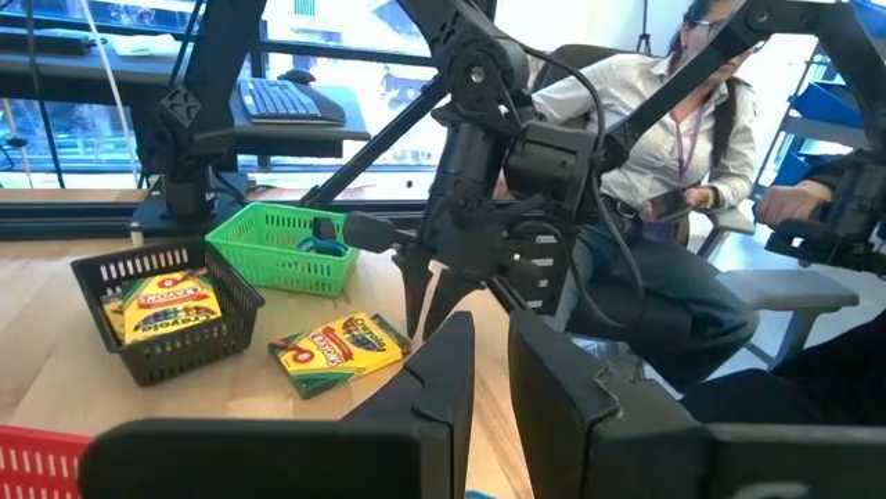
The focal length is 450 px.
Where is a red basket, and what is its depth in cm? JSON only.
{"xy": [38, 452], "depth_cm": 24.5}
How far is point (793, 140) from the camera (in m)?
3.357
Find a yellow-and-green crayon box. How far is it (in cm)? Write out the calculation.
Location: (334, 354)
Endpoints: (285, 372), (394, 328)
Size in pixels = √((394 - 285)² + (372 - 328)²) = 118 px
Actual size ≈ 11.2 cm
Distance from the camera = focal length × actual size / size in pixels = 450 × 11.2 / 118 = 42.7 cm
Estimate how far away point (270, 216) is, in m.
0.561
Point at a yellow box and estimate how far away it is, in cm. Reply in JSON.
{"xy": [170, 302], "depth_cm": 39.2}
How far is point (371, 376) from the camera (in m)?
0.393
